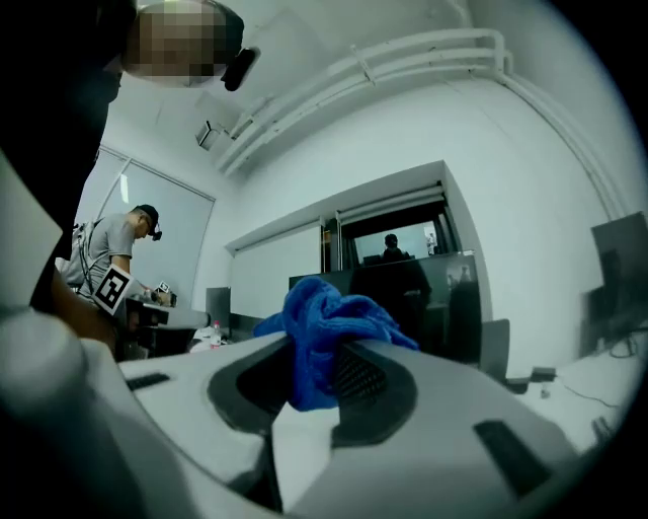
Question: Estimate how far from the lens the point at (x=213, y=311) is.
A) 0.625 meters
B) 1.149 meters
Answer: B

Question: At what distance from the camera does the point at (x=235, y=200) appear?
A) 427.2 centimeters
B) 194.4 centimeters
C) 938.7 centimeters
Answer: B

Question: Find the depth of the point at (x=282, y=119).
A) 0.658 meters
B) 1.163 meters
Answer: B

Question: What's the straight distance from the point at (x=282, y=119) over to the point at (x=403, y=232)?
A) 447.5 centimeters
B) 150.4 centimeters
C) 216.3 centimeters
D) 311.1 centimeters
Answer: B

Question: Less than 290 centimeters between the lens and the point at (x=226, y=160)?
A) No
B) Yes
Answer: B

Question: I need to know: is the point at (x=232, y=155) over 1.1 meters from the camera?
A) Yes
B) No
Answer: A

